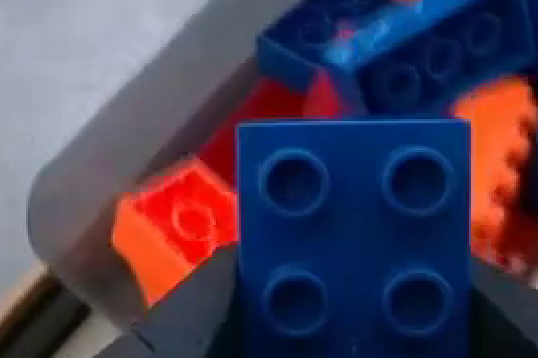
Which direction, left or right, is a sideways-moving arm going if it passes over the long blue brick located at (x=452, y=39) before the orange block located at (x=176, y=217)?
Left.

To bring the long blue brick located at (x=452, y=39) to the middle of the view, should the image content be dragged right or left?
Left.

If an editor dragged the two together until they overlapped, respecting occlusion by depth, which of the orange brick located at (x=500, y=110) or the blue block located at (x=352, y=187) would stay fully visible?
The blue block.

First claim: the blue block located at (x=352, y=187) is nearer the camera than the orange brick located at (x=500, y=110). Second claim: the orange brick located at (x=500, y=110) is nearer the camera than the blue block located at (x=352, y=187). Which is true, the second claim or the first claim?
The first claim.

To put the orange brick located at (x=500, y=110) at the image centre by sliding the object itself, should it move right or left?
Left.

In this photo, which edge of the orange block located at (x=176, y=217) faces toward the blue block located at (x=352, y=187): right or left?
Right.

